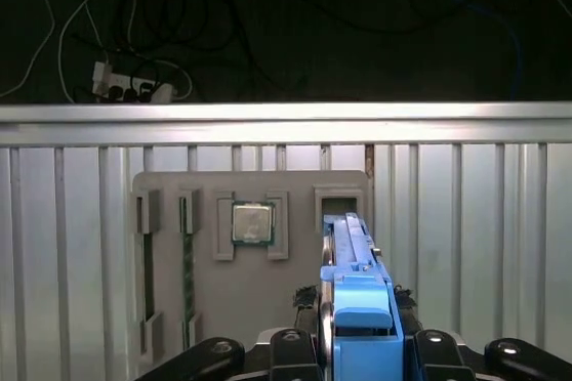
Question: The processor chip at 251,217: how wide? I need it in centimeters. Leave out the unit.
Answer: 3.3

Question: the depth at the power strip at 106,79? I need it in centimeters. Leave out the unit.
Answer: 114.8

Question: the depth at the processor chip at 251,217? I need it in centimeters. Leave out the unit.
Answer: 34.4

